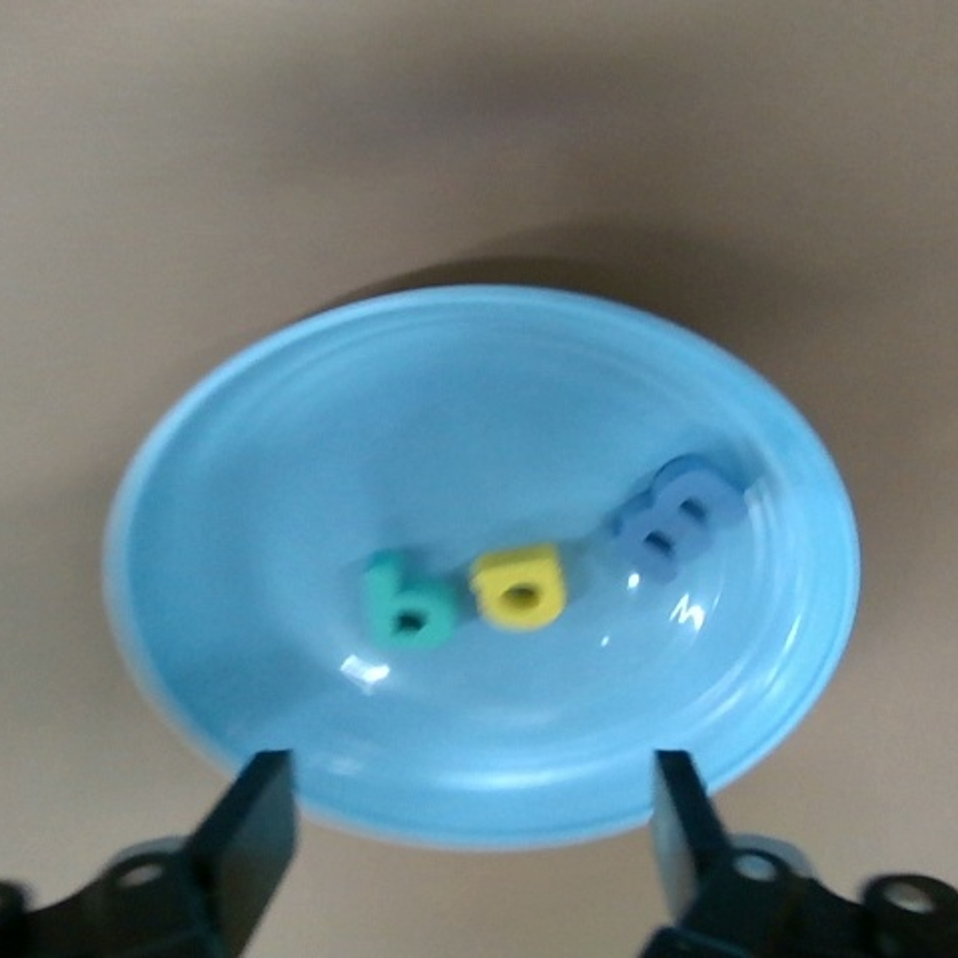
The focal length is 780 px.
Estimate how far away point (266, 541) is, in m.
0.212
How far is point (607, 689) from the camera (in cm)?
24.7
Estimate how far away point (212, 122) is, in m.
0.161
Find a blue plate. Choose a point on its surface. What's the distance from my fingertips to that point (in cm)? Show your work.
Where the fingertips would meet: at (474, 780), depth ≈ 16.4 cm
Blue plate: at (278, 438), depth ≈ 19.2 cm
Ahead = object depth - fingertip depth = 19.2 - 16.4 = 2.8 cm
Right of the fingertips ≈ -5.0 cm
Down from the fingertips ≈ -7.5 cm
Total distance = √(ahead² + right² + down²) = √(2.8² + (-5.0)² + (-7.5)²) = 9.4 cm
